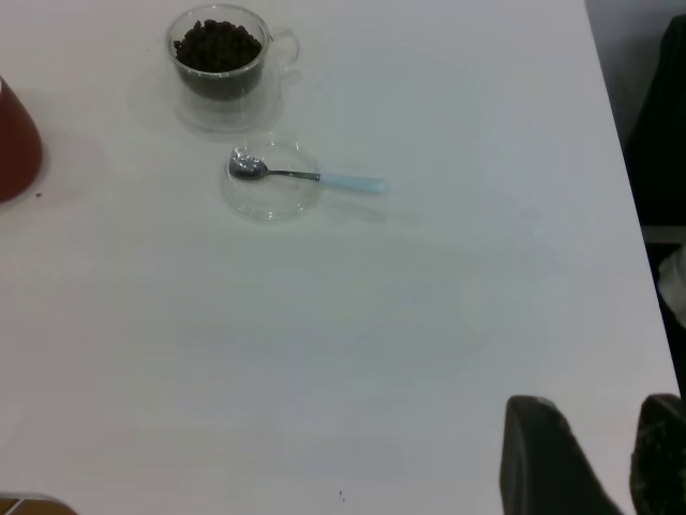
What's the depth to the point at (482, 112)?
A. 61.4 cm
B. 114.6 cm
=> A
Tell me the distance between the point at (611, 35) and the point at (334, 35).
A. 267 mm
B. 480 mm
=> B
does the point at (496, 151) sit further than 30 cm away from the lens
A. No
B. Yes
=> B
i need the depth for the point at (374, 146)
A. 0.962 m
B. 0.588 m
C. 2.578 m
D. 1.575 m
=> B
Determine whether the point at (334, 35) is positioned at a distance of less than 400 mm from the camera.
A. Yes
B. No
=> B
